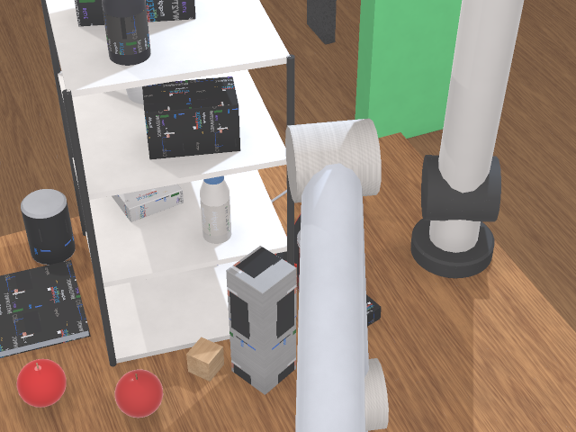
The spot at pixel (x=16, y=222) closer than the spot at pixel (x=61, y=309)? No.
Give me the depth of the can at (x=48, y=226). 1.63 metres.
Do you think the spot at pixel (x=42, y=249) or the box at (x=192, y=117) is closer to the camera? The box at (x=192, y=117).
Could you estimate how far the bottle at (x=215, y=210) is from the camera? 1.44 metres.
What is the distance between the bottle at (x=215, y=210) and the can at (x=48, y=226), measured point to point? 0.35 metres.
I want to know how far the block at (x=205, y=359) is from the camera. 1.48 metres.
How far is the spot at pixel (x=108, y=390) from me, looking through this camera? 1.49 metres.
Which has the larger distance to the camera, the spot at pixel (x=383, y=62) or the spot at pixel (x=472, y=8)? The spot at pixel (x=383, y=62).
